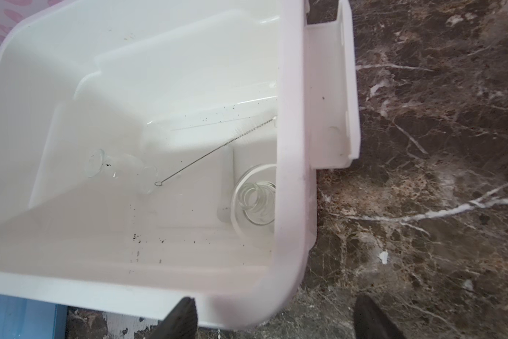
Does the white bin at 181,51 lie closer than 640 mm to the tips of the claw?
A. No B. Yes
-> B. Yes
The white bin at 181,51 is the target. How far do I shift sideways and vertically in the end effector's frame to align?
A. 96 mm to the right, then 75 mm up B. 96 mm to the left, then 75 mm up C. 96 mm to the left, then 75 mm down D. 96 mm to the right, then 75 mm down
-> B. 96 mm to the left, then 75 mm up
